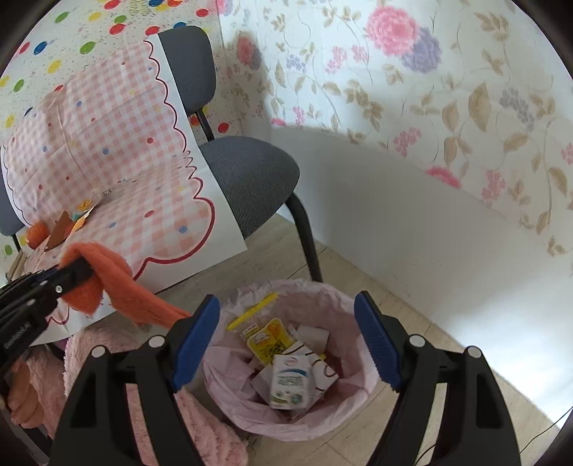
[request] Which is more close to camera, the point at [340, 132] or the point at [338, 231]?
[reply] the point at [340, 132]
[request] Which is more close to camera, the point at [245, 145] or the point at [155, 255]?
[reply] the point at [155, 255]
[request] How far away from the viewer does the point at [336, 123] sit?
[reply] 45.7 cm
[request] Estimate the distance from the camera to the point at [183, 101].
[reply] 39.6 cm
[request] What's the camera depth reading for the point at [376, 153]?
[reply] 42.2 cm
